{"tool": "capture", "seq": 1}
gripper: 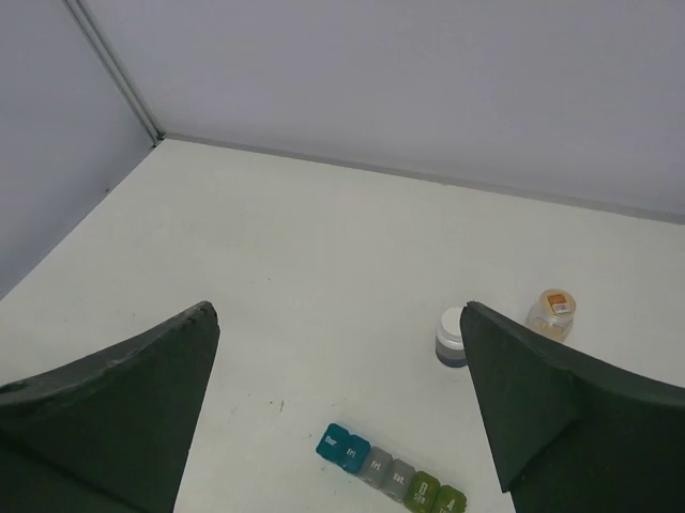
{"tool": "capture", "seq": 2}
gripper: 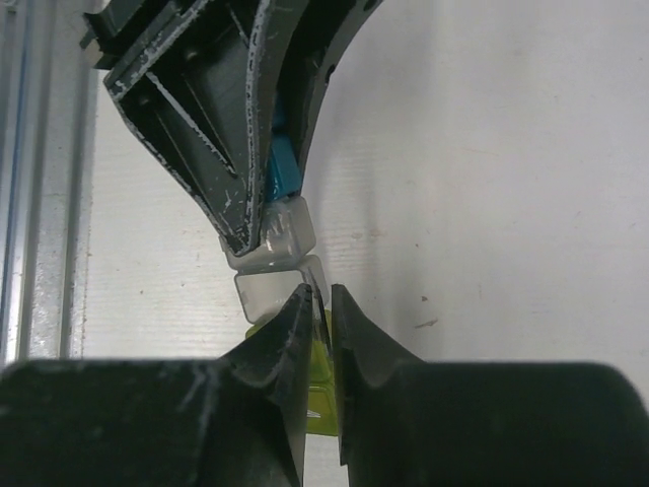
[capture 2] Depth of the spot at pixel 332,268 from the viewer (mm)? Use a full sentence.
The camera is separated from the spot at pixel 332,268 by 264 millimetres.
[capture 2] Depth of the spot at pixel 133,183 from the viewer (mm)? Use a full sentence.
The z-distance from the camera to the spot at pixel 133,183 is 279 millimetres.
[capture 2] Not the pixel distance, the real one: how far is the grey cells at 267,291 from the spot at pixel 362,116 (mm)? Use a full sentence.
The distance from the grey cells at 267,291 to the spot at pixel 362,116 is 160 millimetres.
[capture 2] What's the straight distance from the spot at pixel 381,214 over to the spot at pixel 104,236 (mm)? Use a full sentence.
The spot at pixel 381,214 and the spot at pixel 104,236 sit about 193 millimetres from each other.
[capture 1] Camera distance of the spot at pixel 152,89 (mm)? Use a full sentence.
From where the picture was taken, the spot at pixel 152,89 is about 958 millimetres away.
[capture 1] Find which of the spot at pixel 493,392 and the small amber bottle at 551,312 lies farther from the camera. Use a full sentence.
Between the spot at pixel 493,392 and the small amber bottle at 551,312, the object deeper in the scene is the small amber bottle at 551,312.
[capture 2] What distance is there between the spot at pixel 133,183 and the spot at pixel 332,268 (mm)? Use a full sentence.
distance from the spot at pixel 133,183 to the spot at pixel 332,268 is roughly 154 millimetres
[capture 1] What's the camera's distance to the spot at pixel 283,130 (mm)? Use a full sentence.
The spot at pixel 283,130 lies at roughly 878 millimetres from the camera.
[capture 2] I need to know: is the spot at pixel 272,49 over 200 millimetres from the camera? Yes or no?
No
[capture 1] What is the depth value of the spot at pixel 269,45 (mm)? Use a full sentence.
Looking through the camera, the spot at pixel 269,45 is about 731 millimetres away.
